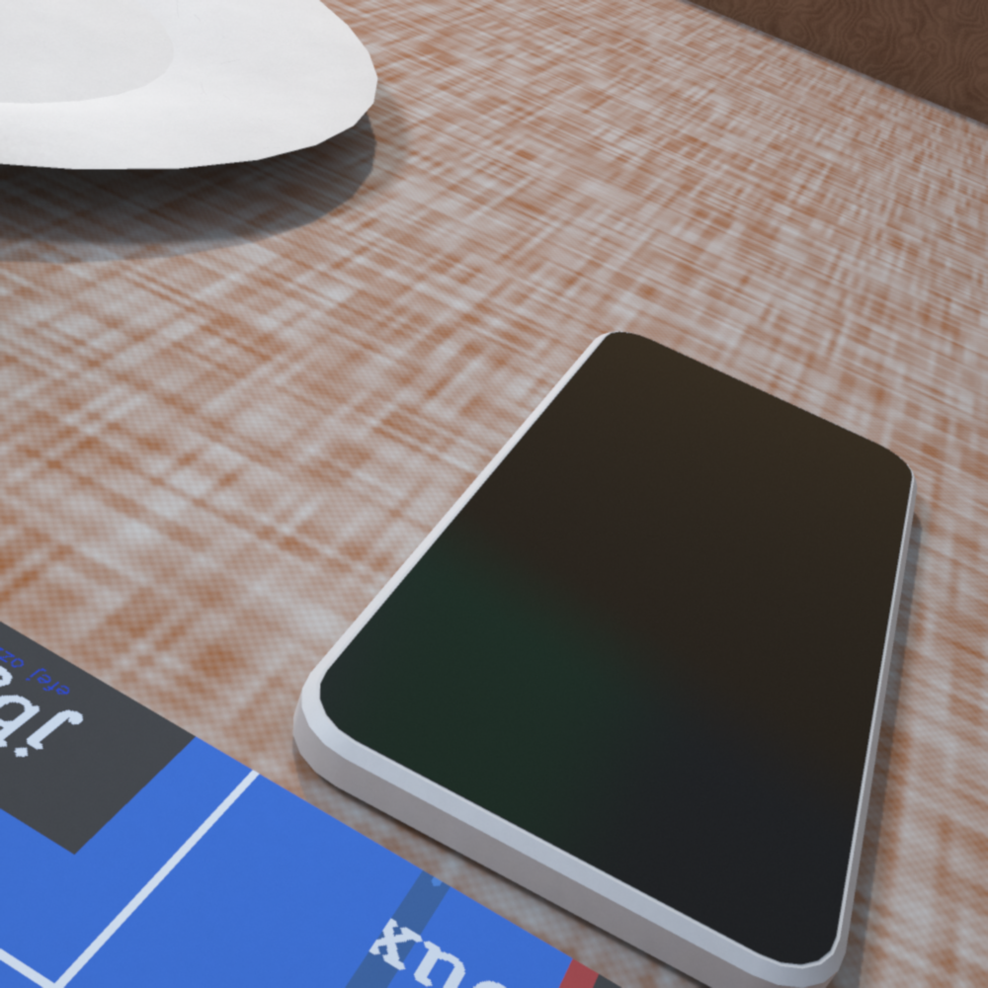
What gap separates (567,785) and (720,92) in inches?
17.24

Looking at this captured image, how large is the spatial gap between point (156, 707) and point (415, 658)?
0.034 meters

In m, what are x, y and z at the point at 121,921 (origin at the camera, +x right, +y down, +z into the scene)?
(-0.029, 0.034, 0.100)

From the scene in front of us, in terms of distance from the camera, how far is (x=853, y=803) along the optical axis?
17.7 cm

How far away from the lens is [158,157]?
0.881 feet

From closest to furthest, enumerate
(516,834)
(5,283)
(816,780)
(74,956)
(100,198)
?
(74,956) < (516,834) < (816,780) < (5,283) < (100,198)

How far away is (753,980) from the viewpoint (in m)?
0.150

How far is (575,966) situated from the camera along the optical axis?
0.362 ft

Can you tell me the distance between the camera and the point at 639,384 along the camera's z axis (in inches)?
10.43

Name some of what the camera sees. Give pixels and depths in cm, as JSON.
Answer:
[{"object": "phone", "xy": [643, 666], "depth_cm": 18.8}]

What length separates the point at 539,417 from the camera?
24.0 cm

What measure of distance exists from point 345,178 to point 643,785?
210mm

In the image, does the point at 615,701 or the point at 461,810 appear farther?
the point at 615,701

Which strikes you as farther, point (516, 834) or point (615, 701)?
point (615, 701)

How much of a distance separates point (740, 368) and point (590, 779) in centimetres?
16.6

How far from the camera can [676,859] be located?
0.158m

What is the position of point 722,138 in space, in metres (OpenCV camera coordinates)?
(0.086, -0.133, 0.478)

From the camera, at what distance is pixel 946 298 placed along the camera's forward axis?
40.4cm
